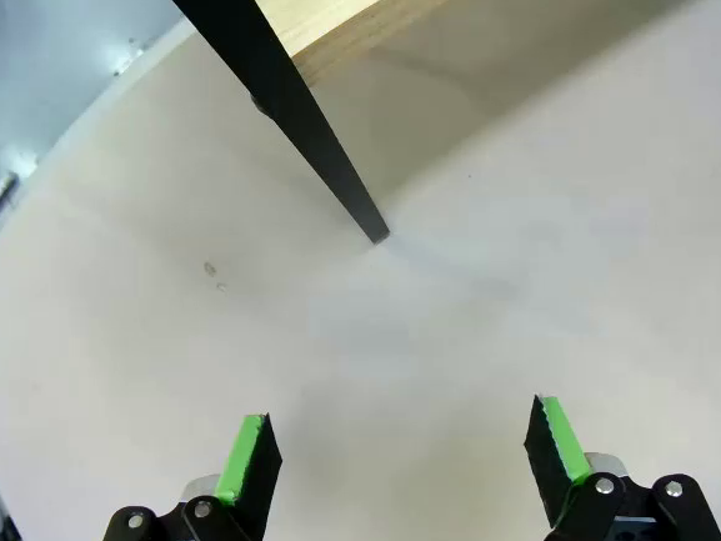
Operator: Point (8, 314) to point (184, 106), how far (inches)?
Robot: 8.3 in.
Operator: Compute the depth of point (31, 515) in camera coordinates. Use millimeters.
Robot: 251 mm.
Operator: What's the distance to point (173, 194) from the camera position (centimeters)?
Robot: 26.7 cm.
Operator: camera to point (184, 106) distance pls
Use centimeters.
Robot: 27.7 cm.
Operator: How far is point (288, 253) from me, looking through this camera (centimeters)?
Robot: 25.1 cm.
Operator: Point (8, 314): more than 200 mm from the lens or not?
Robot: Yes.
